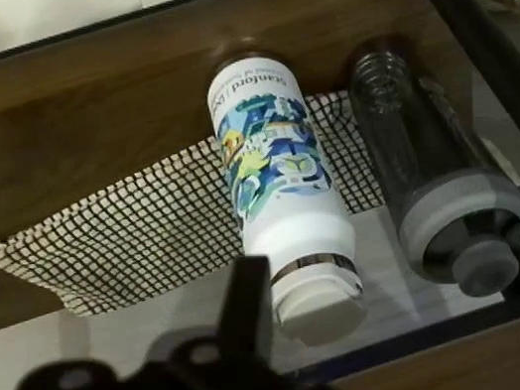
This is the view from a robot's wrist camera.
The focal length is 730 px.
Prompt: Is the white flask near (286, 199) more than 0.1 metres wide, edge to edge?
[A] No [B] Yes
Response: [A] No

